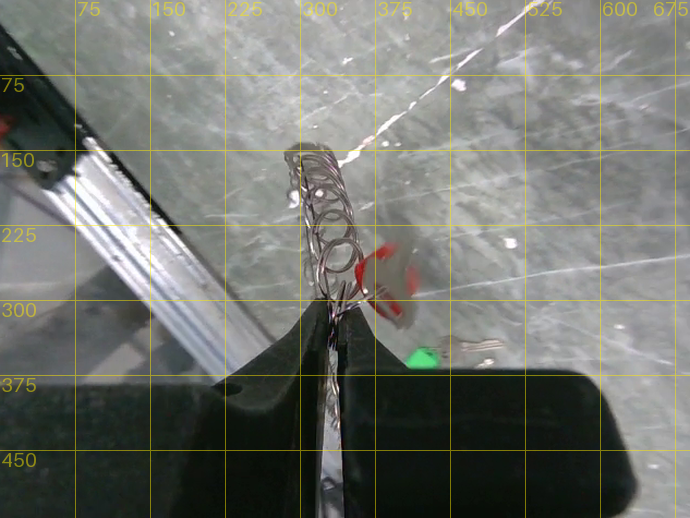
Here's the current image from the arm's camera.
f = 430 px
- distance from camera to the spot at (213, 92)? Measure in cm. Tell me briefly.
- The spot at (213, 92) is at a depth of 31.9 cm.
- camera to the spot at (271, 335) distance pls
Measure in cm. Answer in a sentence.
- The distance between the lens and the spot at (271, 335) is 40.5 cm.
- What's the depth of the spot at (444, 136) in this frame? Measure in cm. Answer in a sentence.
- The z-distance from the camera to the spot at (444, 136) is 28.2 cm.
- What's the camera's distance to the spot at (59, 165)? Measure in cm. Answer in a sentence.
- In camera coordinates, the spot at (59, 165) has a depth of 38.4 cm.
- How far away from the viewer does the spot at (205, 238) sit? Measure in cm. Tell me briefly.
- The spot at (205, 238) is at a depth of 38.0 cm.
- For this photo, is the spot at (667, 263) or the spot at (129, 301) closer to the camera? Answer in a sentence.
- Looking at the spot at (667, 263) and the spot at (129, 301), the camera sits closer to the spot at (667, 263).
